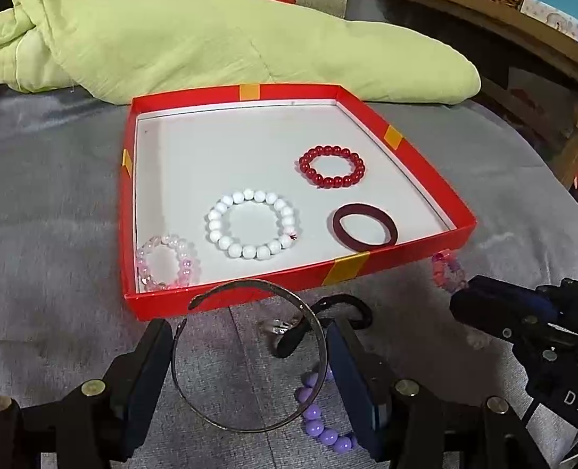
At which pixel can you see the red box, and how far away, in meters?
(300, 278), 0.198 meters

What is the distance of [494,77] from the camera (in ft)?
2.614

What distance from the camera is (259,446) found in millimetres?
144

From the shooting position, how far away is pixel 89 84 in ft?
1.052

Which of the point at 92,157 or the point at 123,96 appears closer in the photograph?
the point at 92,157

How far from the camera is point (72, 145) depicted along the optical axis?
0.303m

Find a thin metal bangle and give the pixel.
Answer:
[247,355]

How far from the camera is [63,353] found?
0.500ft

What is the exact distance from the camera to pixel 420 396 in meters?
0.075

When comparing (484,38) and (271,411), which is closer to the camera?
(271,411)

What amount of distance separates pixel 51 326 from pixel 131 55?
1.077 ft

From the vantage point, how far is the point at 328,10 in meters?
0.866

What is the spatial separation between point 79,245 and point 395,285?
0.238 meters

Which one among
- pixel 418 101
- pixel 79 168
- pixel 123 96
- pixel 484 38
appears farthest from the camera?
pixel 484 38

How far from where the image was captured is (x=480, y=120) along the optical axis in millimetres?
513

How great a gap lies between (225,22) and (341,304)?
368 millimetres

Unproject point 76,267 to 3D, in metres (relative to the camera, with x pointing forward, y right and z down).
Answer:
(0.198, -0.151, 0.024)

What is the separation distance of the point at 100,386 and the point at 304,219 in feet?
0.664

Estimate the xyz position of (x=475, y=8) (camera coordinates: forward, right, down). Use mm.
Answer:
(508, 434, -494)
